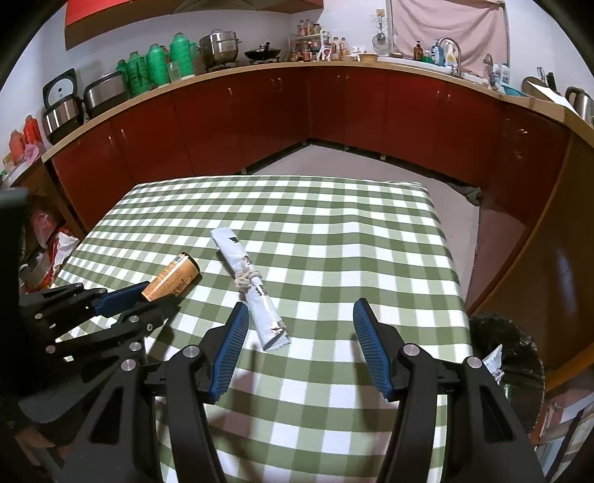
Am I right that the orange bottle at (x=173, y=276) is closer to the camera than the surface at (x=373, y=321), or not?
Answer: no
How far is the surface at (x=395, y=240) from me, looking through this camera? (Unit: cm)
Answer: 19.5 centimetres
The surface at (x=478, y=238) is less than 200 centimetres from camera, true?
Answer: yes
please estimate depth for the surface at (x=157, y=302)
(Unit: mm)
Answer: 134 millimetres
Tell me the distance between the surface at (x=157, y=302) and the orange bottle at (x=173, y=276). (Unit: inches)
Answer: 1.1 inches
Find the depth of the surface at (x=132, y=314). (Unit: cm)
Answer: 11.2 centimetres
